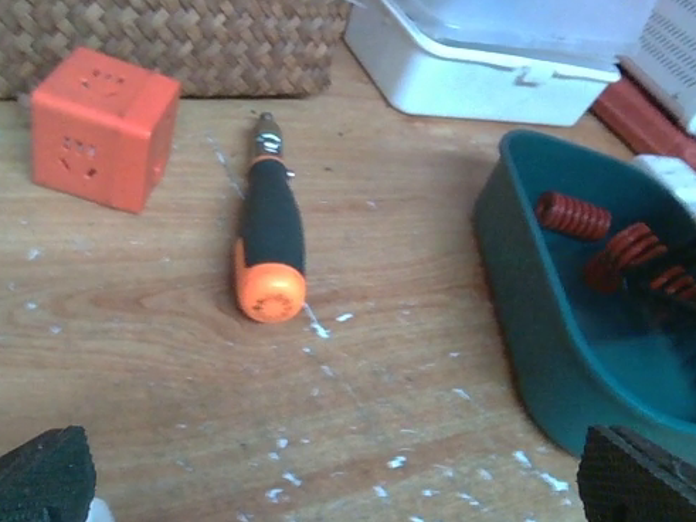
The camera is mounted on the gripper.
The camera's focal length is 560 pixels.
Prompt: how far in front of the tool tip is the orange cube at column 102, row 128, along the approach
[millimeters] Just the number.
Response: 199

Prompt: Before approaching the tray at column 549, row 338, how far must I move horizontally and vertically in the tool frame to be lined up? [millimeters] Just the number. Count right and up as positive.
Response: 111, -89

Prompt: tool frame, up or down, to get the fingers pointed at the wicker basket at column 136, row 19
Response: up

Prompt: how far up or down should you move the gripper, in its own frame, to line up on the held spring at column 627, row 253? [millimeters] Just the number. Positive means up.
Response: -77

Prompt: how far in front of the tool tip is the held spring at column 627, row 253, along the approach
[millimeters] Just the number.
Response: 249

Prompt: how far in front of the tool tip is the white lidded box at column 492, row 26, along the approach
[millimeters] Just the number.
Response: 426

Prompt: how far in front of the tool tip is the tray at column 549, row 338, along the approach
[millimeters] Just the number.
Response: 171

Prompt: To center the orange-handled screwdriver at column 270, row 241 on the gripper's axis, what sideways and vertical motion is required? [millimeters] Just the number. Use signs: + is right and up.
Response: -34, -42

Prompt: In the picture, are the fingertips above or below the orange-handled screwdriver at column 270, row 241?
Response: below

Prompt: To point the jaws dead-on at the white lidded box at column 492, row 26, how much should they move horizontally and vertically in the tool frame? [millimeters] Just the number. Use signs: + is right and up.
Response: 129, 49

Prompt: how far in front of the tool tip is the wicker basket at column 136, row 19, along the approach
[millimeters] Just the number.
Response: 290

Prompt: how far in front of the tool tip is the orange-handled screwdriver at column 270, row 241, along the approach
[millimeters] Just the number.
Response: 186

